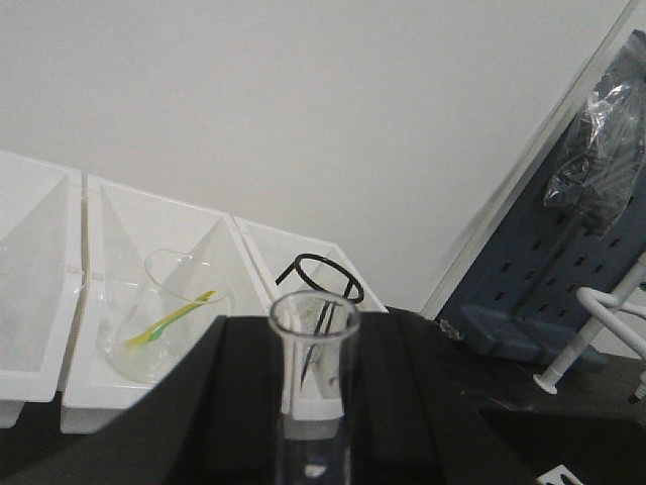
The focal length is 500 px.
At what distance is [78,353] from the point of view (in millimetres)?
338

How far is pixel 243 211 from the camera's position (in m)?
0.655

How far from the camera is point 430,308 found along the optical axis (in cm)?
88.1

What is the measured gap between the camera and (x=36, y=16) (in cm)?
46.6

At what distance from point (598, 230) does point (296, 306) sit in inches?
33.00

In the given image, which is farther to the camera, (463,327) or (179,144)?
(463,327)

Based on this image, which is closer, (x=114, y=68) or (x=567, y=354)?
(x=114, y=68)

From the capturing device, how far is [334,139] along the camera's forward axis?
647mm

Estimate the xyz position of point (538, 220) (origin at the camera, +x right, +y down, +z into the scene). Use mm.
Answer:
(386, -10, 830)

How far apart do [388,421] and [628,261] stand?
1.106m

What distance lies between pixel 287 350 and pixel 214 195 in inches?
21.35

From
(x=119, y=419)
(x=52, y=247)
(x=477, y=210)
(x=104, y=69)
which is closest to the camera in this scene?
(x=119, y=419)

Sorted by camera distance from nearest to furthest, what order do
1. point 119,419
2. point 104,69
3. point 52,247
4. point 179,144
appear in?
point 119,419
point 52,247
point 104,69
point 179,144

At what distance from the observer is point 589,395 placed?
0.923 m

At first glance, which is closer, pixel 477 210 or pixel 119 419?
pixel 119 419

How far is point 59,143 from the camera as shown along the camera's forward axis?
1.741 feet

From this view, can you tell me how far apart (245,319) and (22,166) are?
1.455 feet

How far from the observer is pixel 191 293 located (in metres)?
0.492

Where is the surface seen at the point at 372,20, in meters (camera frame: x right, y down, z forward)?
(0.077, -0.242, 0.583)

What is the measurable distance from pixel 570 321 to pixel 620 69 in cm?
53.4

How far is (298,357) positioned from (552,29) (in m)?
0.735

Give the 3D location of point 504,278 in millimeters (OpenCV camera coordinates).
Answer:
(348, 91, 880)

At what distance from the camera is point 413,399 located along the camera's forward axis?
0.281 feet
